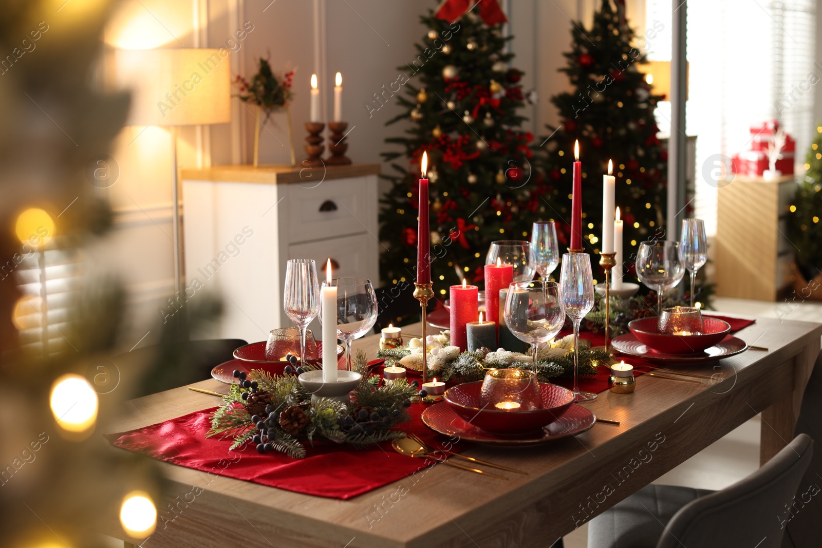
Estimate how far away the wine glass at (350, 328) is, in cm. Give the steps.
Endpoints: (338, 278), (350, 370)
Physical size ≈ 15.6 cm
Size in pixels = √((350 − 338)² + (370 − 278)²) = 93 px
Focal length ≈ 830 px
Depth = focal length × physical size / size in pixels = 830 × 15.6 / 93 = 139.2 cm
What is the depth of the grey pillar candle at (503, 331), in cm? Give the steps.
Endpoints: (499, 290), (524, 354)
Physical size ≈ 13.8 cm
Size in pixels = √((524 − 499)² + (354 − 290)²) = 69 px
Depth = focal length × physical size / size in pixels = 830 × 13.8 / 69 = 166.0 cm
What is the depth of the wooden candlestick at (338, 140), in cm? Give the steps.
Endpoints: (338, 121), (338, 165)
Physical size ≈ 17.8 cm
Size in pixels = 165 − 121 = 44 px
Depth = focal length × physical size / size in pixels = 830 × 17.8 / 44 = 335.8 cm
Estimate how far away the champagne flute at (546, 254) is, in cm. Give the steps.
Endpoints: (543, 221), (546, 280)
Physical size ≈ 14.0 cm
Size in pixels = √((546 − 543)² + (280 − 221)²) = 59 px
Depth = focal length × physical size / size in pixels = 830 × 14.0 / 59 = 196.9 cm
